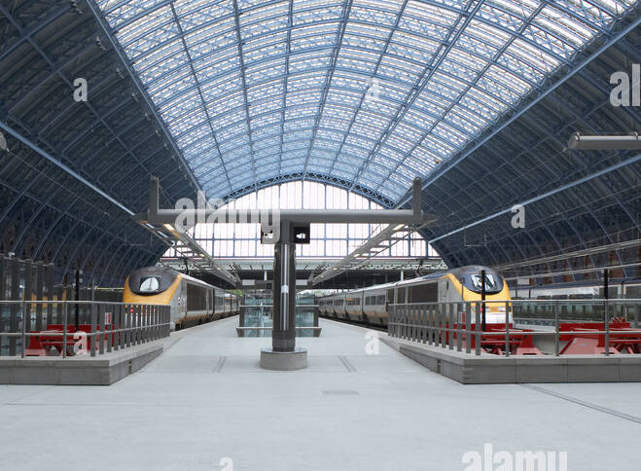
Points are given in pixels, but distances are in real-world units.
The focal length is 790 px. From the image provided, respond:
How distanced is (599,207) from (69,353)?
173ft

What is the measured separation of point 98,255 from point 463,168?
33591mm

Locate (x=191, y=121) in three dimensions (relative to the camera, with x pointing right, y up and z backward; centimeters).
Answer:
(-1001, 879, -6008)

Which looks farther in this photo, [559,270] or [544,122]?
[559,270]

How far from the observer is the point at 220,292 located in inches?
2711

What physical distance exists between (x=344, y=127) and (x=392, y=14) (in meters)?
25.7

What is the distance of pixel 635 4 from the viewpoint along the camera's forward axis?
3773 centimetres

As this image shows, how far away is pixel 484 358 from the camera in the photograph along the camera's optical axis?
1540 cm

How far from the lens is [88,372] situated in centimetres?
1392

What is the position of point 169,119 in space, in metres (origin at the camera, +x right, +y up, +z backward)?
(-10.92, 8.39, -56.18)

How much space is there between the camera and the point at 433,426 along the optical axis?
987 centimetres

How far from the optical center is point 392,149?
3031 inches

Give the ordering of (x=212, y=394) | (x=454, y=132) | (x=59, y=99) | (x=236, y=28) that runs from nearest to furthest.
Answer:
(x=212, y=394)
(x=59, y=99)
(x=236, y=28)
(x=454, y=132)

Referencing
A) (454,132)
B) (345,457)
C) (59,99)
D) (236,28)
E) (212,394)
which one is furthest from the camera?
(454,132)

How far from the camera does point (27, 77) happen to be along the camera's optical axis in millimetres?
35779

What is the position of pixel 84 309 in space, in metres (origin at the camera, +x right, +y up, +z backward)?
(-6.57, -2.07, -21.22)

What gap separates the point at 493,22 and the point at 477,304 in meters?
32.1

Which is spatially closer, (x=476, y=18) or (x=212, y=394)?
(x=212, y=394)

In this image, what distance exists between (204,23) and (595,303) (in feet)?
106

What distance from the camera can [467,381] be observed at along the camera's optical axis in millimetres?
15077

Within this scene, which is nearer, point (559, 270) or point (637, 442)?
point (637, 442)

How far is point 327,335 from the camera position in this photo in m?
38.0

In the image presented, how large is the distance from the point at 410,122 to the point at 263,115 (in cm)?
1244
